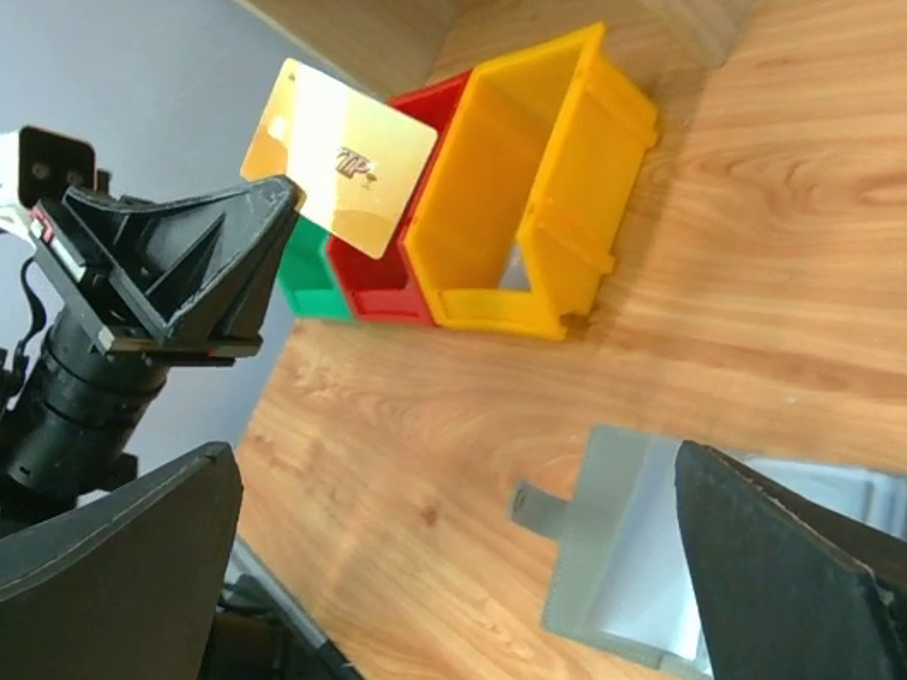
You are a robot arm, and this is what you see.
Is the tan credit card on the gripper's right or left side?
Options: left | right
left

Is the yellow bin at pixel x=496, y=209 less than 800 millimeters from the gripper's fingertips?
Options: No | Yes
Yes

